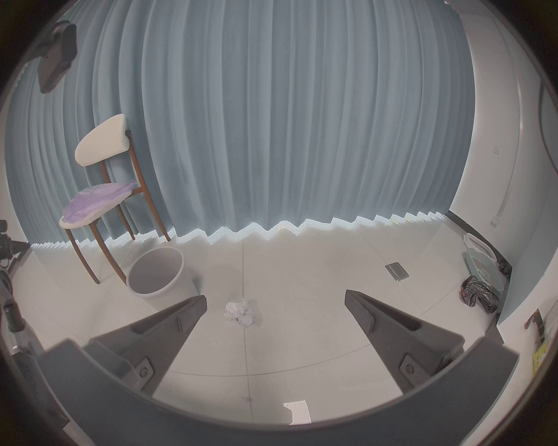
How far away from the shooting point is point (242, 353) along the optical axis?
0.407 meters

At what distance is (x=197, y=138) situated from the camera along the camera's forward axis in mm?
606

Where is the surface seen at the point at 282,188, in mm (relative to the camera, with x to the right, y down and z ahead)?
(21, -191, 823)

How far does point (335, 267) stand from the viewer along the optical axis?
0.723 meters

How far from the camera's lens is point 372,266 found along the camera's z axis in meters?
0.697

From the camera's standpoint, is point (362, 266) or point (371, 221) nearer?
point (362, 266)

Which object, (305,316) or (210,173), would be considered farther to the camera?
(210,173)

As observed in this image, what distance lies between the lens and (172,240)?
87.3 cm

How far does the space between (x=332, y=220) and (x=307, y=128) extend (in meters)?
0.654

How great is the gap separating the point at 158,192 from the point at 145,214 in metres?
0.245

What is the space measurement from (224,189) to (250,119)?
37.8cm

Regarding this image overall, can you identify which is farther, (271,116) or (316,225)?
(316,225)

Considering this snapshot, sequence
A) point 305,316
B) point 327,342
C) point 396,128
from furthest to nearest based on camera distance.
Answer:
point 396,128 > point 305,316 > point 327,342

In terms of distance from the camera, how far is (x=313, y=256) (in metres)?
0.788

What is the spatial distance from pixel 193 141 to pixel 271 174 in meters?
0.414

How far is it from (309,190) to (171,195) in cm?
78.9

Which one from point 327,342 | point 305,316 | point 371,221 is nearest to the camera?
point 327,342

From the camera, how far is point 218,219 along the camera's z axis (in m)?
0.913

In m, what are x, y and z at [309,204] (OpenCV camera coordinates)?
(0.186, -0.113, 0.906)

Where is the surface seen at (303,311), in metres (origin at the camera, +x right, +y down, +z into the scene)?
(0.097, 0.352, 0.543)

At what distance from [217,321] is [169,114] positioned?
96.9 centimetres

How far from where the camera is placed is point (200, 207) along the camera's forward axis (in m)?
0.774

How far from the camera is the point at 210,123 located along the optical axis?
595 millimetres
